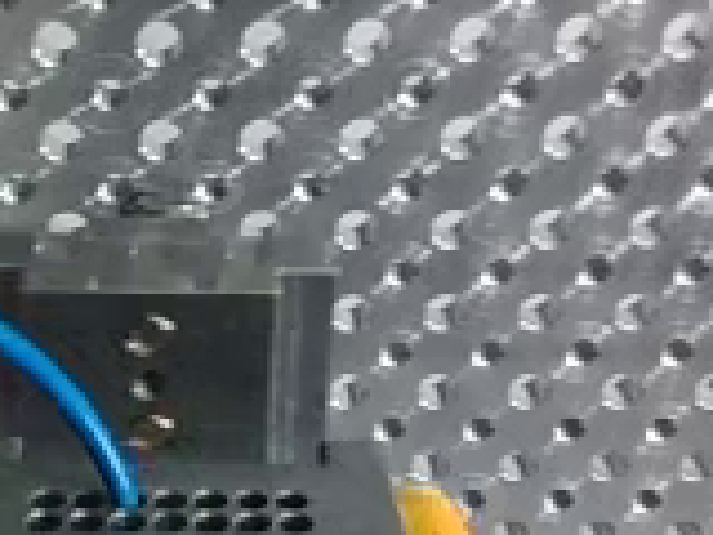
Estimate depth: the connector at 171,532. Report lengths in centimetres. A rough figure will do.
13 centimetres
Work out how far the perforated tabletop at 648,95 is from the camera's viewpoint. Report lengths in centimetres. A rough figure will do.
27 centimetres
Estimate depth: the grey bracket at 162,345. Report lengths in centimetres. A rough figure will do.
15 centimetres
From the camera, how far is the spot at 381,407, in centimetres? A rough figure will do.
30 centimetres
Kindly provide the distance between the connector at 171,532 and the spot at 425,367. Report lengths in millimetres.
171 millimetres
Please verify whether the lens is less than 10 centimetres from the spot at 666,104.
No
